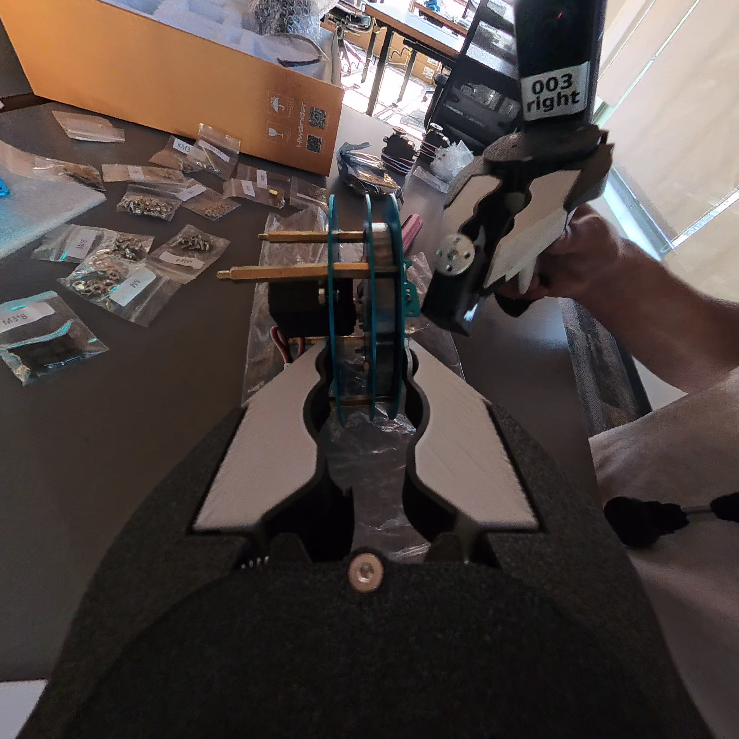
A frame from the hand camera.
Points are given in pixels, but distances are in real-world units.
est. distance the spot at <419, 18> to the spot at <194, 413>:
3.024 m.
est. distance the spot at <553, 111> to the spot at <36, 139>:
0.416 m.
est. distance the spot at <569, 54> to the spot at <391, 645>:
0.291 m.
lens-to-spot at <553, 111> distance:
0.218 m.
